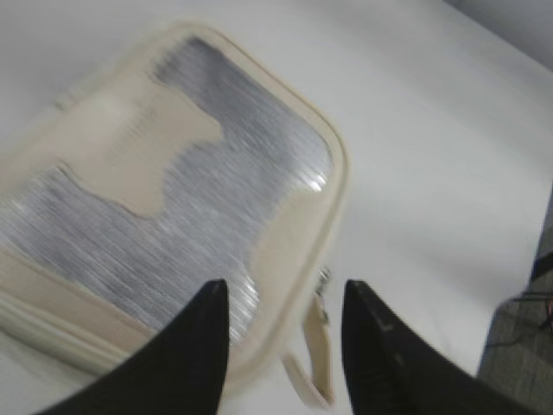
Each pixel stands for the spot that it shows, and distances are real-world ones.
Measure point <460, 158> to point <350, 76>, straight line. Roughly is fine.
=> Point <460, 158> and point <350, 76> are 14 cm apart.
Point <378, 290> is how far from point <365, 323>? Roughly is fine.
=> The actual distance between point <365, 323> and point <378, 290> is close to 26 cm.
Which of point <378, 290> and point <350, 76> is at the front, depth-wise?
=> Between point <378, 290> and point <350, 76>, the one more in the foreground is point <378, 290>.
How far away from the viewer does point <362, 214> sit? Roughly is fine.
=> Looking through the camera, point <362, 214> is about 37 cm away.
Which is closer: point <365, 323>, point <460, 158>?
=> Between point <365, 323> and point <460, 158>, the one that comes first in depth is point <365, 323>.
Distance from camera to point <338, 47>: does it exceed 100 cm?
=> No.
